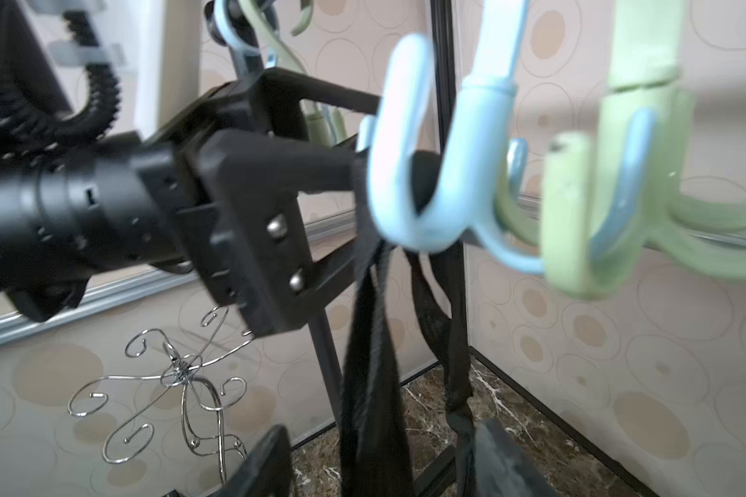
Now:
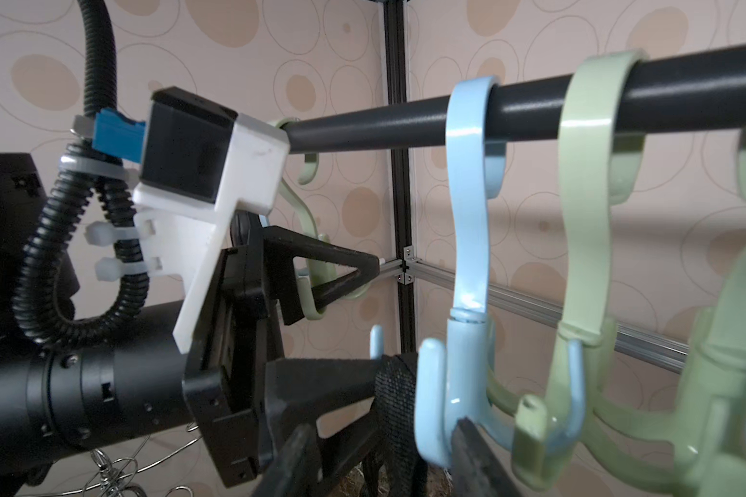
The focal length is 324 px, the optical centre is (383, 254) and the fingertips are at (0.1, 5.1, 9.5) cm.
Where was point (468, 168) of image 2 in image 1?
out of view
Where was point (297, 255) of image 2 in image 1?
[303, 97]
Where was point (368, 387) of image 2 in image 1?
[341, 170]
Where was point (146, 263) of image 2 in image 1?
[106, 51]
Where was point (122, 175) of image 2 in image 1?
out of view
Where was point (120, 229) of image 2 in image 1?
out of view
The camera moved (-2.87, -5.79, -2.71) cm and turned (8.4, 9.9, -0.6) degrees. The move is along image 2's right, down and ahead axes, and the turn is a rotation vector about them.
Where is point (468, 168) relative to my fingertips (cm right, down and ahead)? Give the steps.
Same point in image 1: out of view, so can't triangulate
Estimated depth ≈ 9.2 cm
Right of the camera = (x − centre x) × depth / focal length = (468 − 383) × 9.2 / 324 = 2.4 cm
Down from the camera = (y − centre y) × depth / focal length = (168 − 254) × 9.2 / 324 = -2.4 cm
From the fingertips = (right, down, depth) − fingertips = (2.4, -2.4, 9.2) − (0.1, 5.1, 9.5) = (2.3, -7.5, -0.3) cm
Would closing now pinch that exact spot? no
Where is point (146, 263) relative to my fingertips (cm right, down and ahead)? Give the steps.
Same point in image 1: (106, 51)
Lens distortion: small
With the camera's turn undone = (106, 51) rotated by (-8.4, -9.9, 0.6) degrees = (25, 80)
Shift in y = 80 − 263 = -183 px
Pixels from centre = 80 − 254 = -174 px
Depth = (focal length × move down − pixels from centre × move ahead) / shift = (324 × (-5.79) − (-174) × (-2.71)) / (-183) = (-1875.96 − 471.54) / (-183) = -2347.5 / (-183) = 12.8 cm
Right of the camera = (x − centre x) × depth / focal length = (146 − 383) × 12.8 / 324 = -9.4 cm
Down from the camera = (y − centre y) × depth / focal length = (263 − 254) × 12.8 / 324 = 0.4 cm
From the fingertips = (right, down, depth) − fingertips = (-9.4, 0.4, 12.8) − (0.1, 5.1, 9.5) = (-9.5, -4.7, 3.3) cm
Would closing now pinch that exact spot? no
